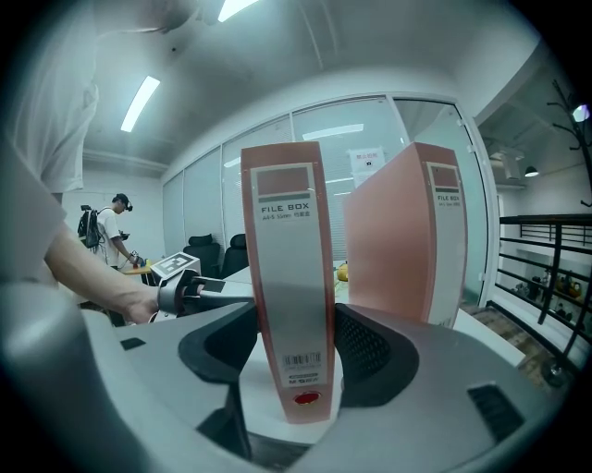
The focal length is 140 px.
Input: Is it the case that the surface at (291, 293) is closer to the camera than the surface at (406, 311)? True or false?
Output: True
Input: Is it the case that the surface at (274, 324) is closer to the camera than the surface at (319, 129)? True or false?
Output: True
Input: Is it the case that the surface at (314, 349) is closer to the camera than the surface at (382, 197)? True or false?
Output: True
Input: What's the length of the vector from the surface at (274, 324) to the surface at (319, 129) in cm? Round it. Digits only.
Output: 167
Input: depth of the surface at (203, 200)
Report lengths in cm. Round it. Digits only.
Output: 193
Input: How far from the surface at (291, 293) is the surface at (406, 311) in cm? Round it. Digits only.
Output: 14
